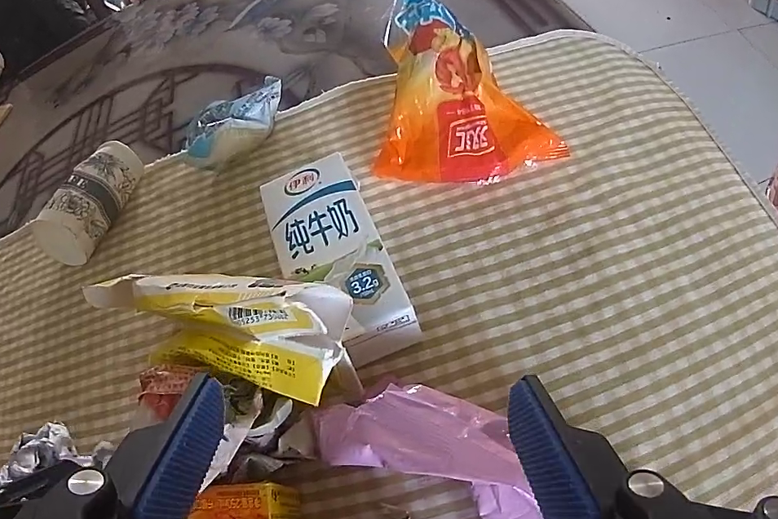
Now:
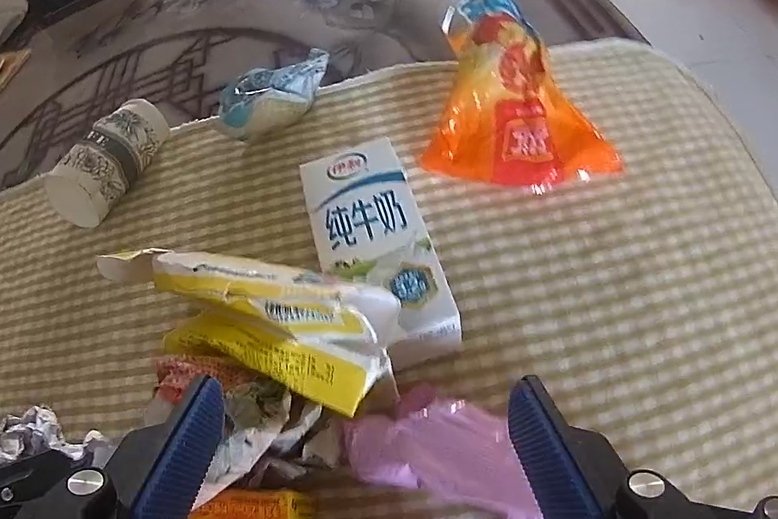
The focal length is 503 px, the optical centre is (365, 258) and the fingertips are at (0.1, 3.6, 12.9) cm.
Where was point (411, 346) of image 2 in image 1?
[371, 339]
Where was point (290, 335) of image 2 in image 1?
[253, 337]
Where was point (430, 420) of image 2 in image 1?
[387, 402]
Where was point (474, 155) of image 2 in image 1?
[421, 157]
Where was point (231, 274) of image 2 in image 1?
[198, 288]
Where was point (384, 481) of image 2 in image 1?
[352, 464]
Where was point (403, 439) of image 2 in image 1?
[363, 422]
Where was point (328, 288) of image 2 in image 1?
[278, 288]
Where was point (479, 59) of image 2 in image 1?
[415, 68]
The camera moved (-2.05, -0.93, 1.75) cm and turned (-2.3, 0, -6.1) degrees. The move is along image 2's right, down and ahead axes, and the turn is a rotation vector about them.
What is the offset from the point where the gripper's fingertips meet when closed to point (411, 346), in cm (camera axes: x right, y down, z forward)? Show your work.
Match in image 1: (371, 339)
Lens distortion: small
With the camera's turn undone = (371, 339) rotated by (2.3, 0, 6.1) degrees = (363, 319)
Parallax in x = 363 - 411 = -48 px
Pixels from centre = 363 - 365 = -2 px
Depth = (focal length * move right - pixels from centre * move ahead) / parallax = (503 * (-2.05) - (-2) * 1.75) / (-48) = (-1031.15 - (-3.5)) / (-48) = -1027.65 / (-48) = 21.4 cm
Right of the camera = (x - centre x) * depth / focal length = (411 - 365) * 21.4 / 503 = 2.0 cm
Down from the camera = (y - centre y) * depth / focal length = (346 - 258) * 21.4 / 503 = 3.7 cm
From the fingertips = (right, down, depth) - fingertips = (2.0, 3.7, 21.4) - (0.1, 3.6, 12.9) = (1.9, 0.1, 8.5) cm
Between the fingers? no
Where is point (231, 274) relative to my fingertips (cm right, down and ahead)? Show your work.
Match in image 1: (198, 288)
Lens distortion: too large to triangulate
Depth by eye ~ 19.1 cm
Right of the camera = (x - centre x) * depth / focal length = (231 - 365) * 19.1 / 503 = -5.1 cm
Down from the camera = (y - centre y) * depth / focal length = (274 - 258) * 19.1 / 503 = 0.6 cm
From the fingertips = (right, down, depth) - fingertips = (-5.1, 0.6, 19.1) - (0.1, 3.6, 12.9) = (-5.2, -3.0, 6.2) cm
Between the fingers? no
